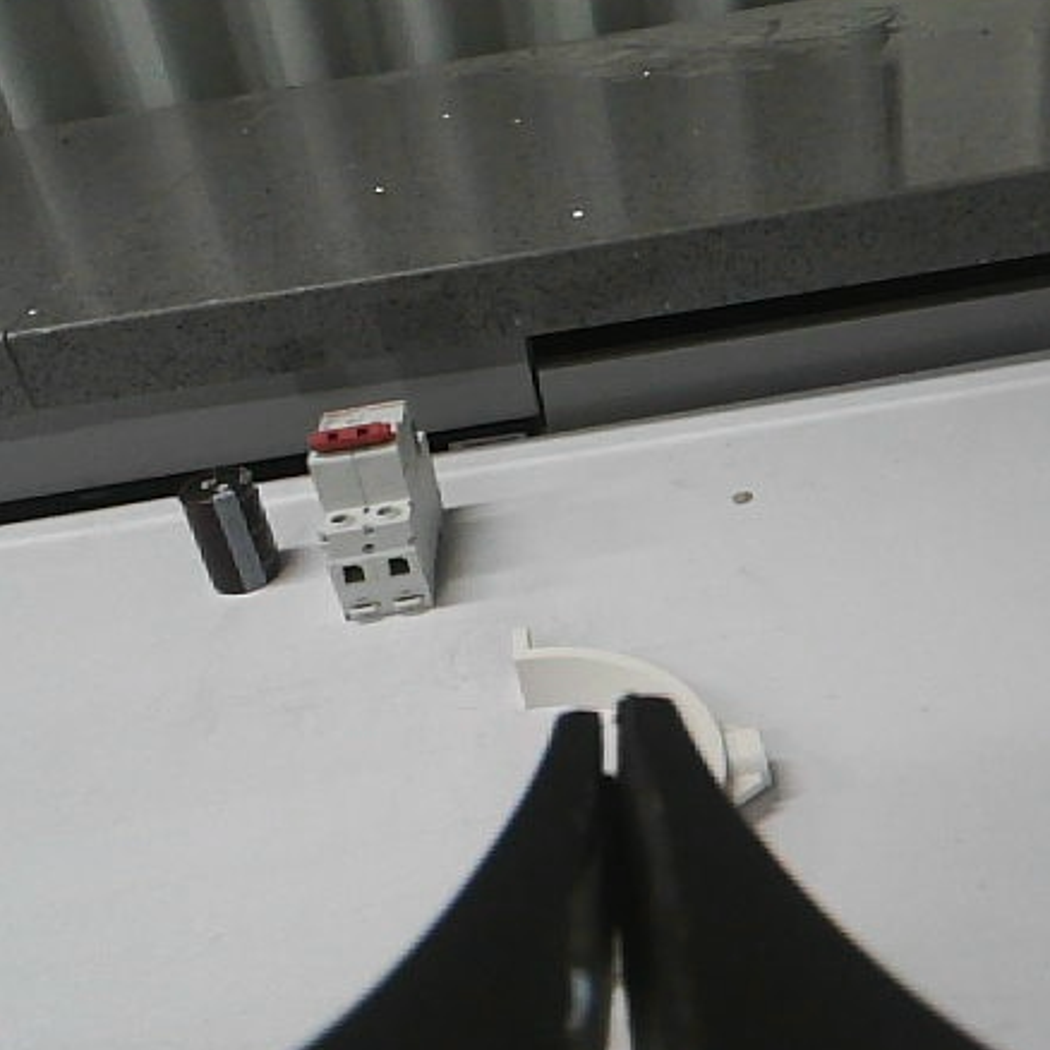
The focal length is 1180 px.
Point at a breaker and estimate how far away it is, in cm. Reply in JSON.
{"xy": [375, 514], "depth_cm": 44.9}
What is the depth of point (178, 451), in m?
0.584
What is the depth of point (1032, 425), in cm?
52.0
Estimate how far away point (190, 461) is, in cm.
58.6
